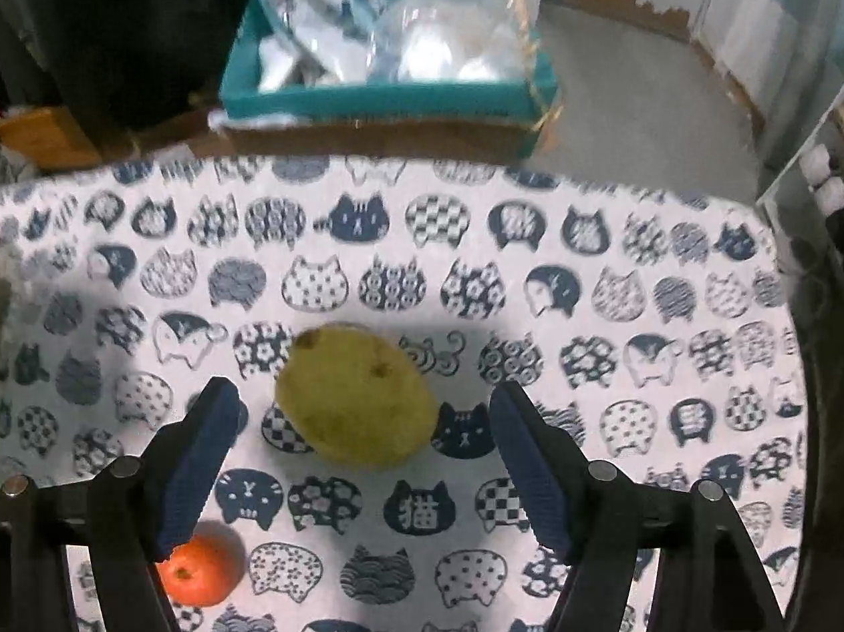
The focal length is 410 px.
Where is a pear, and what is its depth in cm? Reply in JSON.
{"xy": [356, 399], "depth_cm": 17.5}
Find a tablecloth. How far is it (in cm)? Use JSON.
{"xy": [613, 263], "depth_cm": 24.7}
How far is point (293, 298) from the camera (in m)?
0.258
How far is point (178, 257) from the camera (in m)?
0.270
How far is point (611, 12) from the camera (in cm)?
110.0
